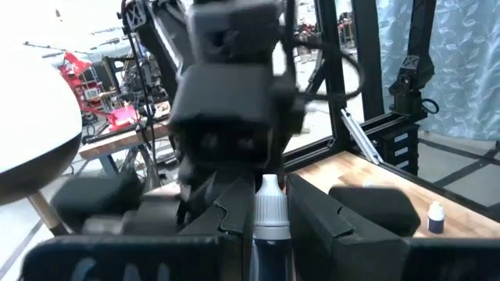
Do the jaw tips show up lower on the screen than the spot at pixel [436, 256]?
No

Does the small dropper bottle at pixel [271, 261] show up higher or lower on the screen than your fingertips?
Lower

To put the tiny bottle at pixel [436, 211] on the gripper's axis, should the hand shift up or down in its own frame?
Down

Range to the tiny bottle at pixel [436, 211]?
Approx. 35.6 cm

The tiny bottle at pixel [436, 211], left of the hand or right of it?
Right

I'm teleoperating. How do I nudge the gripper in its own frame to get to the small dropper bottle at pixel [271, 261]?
0.3 cm to the left, 1.8 cm down, 2.4 cm back

